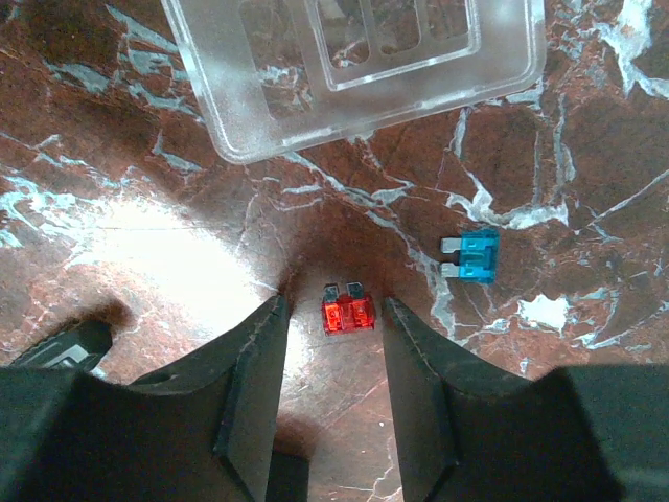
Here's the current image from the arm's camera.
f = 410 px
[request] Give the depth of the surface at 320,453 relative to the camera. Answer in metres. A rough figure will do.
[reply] ~0.18 metres
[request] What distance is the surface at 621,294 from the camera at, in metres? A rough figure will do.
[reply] ~0.15 metres
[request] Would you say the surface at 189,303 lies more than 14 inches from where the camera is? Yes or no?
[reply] no
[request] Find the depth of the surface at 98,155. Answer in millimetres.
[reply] ~131 millimetres
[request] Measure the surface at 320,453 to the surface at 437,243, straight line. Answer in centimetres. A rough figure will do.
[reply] ~11 centimetres
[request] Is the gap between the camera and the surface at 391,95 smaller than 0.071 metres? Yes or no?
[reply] no
